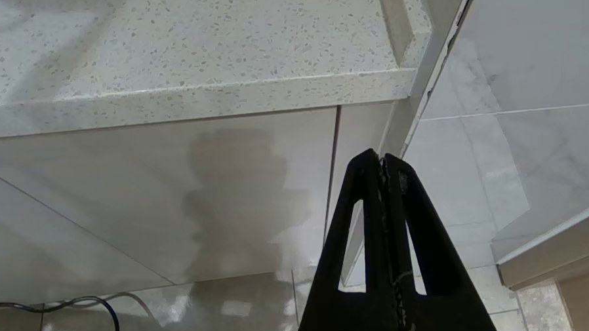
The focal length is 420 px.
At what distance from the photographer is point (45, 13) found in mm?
348

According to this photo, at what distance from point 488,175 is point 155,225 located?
1.453 feet

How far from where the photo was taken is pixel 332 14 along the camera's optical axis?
339 mm

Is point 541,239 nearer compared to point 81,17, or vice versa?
point 81,17

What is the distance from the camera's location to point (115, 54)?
329 millimetres

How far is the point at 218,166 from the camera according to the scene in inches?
17.76

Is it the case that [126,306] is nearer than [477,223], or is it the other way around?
[477,223]

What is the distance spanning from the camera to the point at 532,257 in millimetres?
808

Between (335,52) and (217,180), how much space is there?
0.730 ft

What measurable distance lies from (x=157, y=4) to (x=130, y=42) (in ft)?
0.134

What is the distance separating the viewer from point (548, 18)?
24.6cm

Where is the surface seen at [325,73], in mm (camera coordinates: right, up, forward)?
(24, 67, 315)

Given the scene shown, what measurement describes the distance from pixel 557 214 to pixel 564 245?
9.6cm

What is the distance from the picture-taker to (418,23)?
0.900ft

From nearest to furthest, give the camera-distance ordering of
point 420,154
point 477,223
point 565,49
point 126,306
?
point 565,49 → point 420,154 → point 477,223 → point 126,306

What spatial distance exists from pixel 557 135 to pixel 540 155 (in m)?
0.046

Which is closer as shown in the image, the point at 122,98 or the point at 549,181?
the point at 122,98

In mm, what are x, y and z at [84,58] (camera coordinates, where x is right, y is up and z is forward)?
(-151, 78, 328)

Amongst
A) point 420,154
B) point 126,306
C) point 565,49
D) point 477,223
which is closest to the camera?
point 565,49

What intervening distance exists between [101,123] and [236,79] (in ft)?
0.346

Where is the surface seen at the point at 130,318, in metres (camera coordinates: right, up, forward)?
(-0.368, -0.348, 0.981)

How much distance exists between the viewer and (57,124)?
1.066 feet

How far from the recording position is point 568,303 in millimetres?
916
